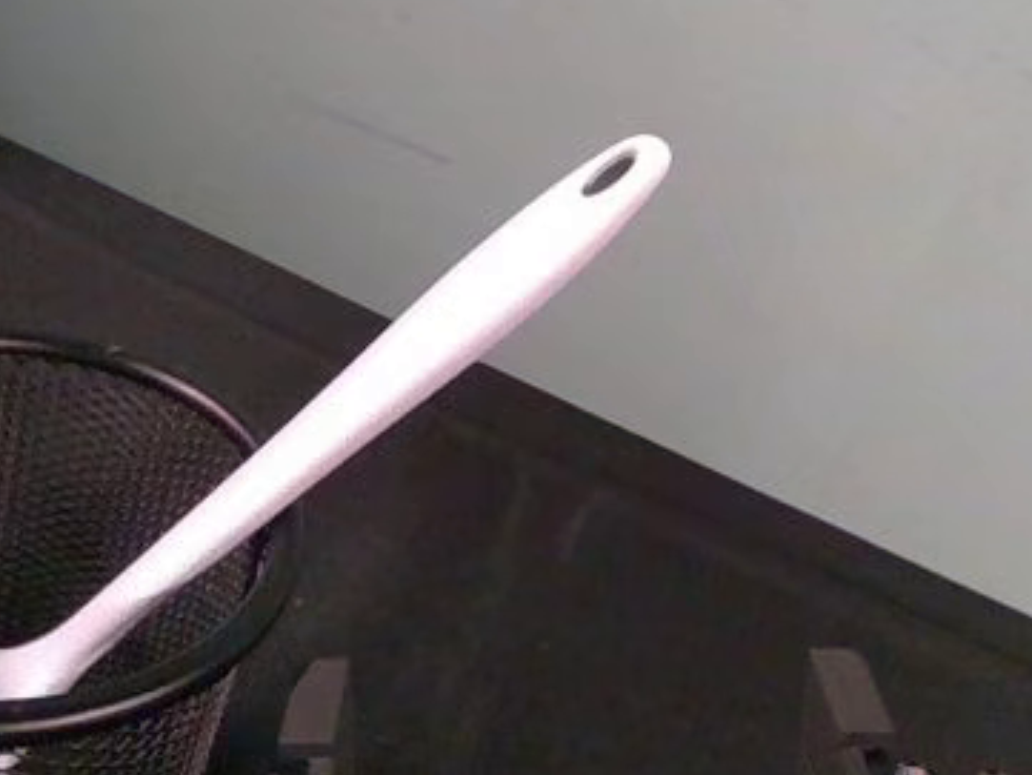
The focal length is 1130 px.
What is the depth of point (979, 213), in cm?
66.1
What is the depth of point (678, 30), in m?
0.678
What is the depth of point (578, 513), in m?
0.377
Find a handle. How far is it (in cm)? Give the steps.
Location: (524, 261)
Endpoints: (54, 659), (664, 145)
Size in pixels = sqrt((664 - 54)**2 + (659 - 145)**2) = 798 px
Real size ~ 13.4 cm
Distance = focal length * real size / size in pixels = 1130 * 13.4 / 798 = 19.0 cm
